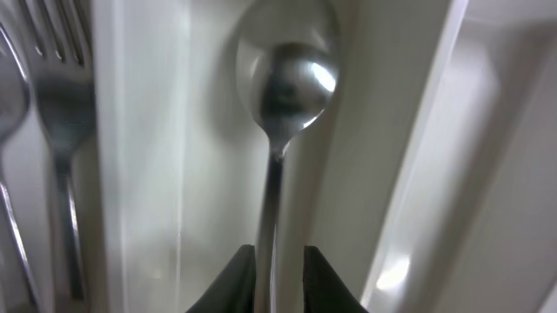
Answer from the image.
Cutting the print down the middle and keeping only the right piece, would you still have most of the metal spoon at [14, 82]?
no
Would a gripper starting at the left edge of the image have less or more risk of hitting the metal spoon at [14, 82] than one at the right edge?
more
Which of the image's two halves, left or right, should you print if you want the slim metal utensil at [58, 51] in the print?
left
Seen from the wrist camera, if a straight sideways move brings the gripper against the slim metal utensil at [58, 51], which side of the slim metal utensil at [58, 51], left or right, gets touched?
right
